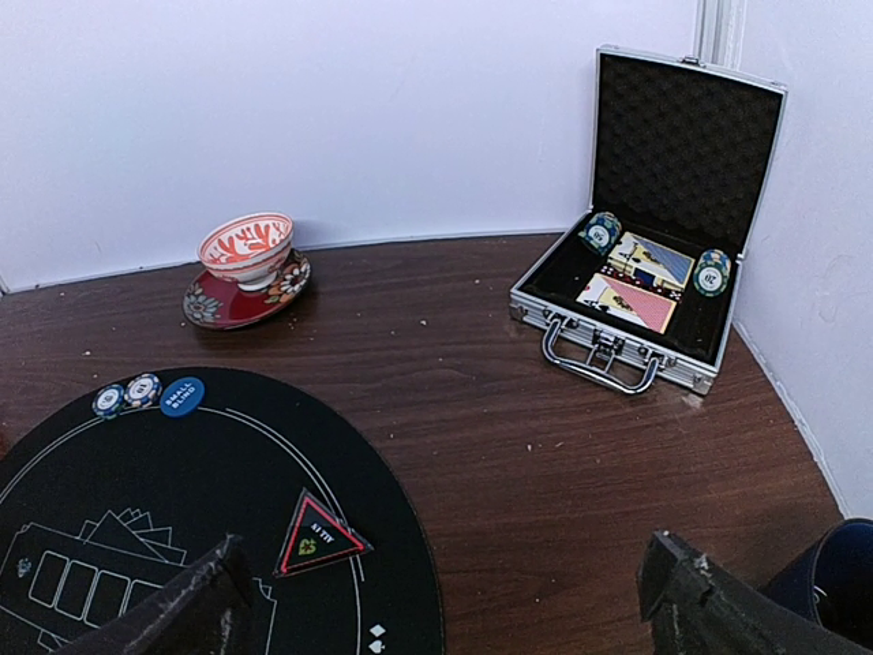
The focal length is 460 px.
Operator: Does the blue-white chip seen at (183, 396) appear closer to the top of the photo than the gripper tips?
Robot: Yes.
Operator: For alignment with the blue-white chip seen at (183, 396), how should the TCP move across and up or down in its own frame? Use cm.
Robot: You'd move 24.6 cm left and 12.9 cm down.
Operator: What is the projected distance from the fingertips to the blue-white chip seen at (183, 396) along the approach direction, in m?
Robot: 0.261 m from the fingertips.
